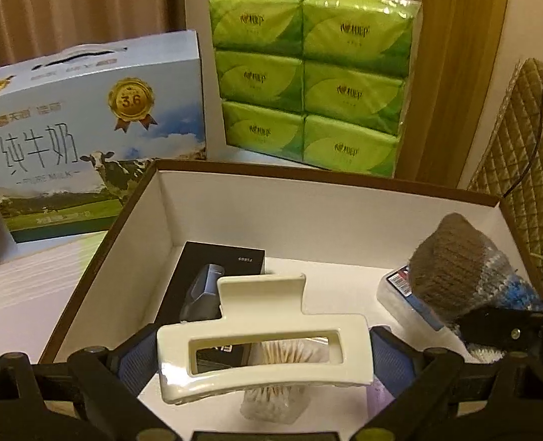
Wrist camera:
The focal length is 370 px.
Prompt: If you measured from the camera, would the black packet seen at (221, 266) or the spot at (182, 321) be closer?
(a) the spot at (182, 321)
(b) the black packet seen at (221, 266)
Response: (a) the spot at (182, 321)

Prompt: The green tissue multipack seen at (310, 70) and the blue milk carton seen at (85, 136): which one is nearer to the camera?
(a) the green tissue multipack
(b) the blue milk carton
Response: (b) the blue milk carton

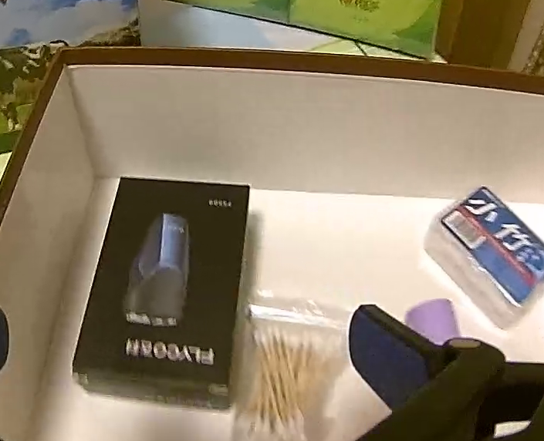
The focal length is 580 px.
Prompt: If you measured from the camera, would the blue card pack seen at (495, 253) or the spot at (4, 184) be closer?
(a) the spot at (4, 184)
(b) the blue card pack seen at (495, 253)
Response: (a) the spot at (4, 184)

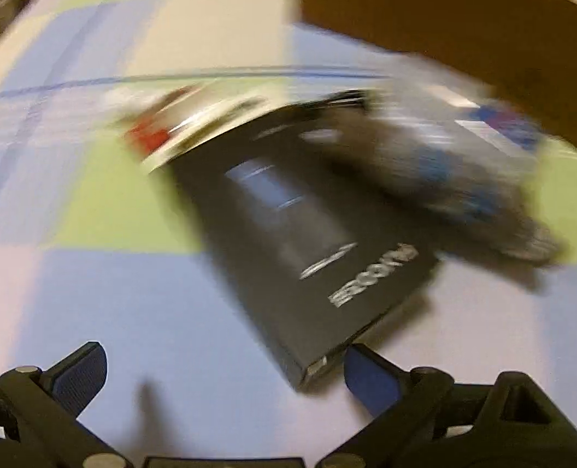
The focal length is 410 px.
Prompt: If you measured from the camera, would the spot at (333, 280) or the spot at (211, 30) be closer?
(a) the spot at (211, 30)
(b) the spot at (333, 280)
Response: (b) the spot at (333, 280)

